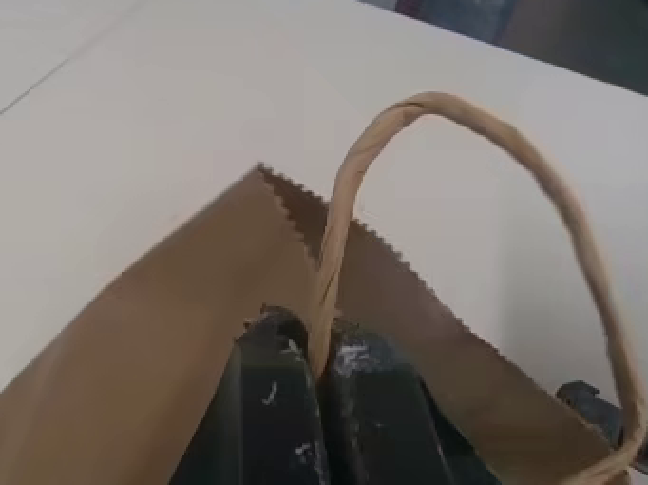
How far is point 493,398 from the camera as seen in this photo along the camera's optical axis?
0.111 metres

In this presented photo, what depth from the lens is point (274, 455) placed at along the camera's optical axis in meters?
0.064

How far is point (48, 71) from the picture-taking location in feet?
1.390

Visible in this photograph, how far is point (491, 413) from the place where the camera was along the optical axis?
0.360ft

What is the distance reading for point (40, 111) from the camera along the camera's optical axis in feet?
1.285

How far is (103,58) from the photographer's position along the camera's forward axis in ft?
1.469

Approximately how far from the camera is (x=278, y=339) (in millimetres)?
83

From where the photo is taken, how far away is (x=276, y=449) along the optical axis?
6.5 centimetres

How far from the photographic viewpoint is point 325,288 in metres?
0.093

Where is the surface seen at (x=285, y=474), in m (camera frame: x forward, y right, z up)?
(0.063, -0.003, -0.020)
